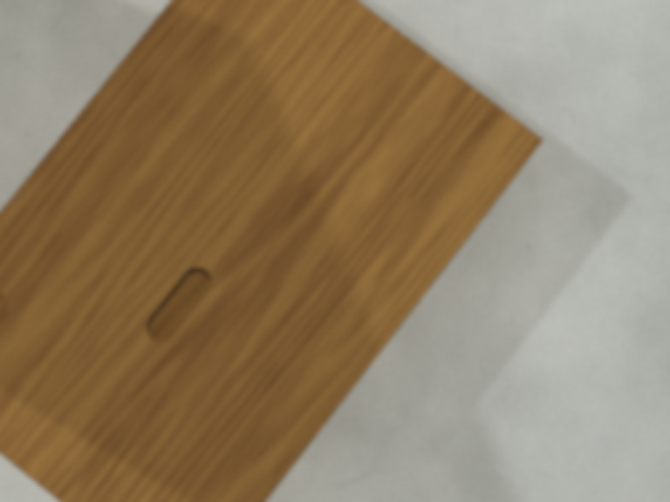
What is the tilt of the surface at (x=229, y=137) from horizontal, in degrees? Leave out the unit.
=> 0
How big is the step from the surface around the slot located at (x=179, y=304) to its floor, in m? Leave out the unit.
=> 0.012
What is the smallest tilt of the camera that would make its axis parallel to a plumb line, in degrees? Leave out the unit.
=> 8
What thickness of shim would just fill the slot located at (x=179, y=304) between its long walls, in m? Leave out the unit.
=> 0.008
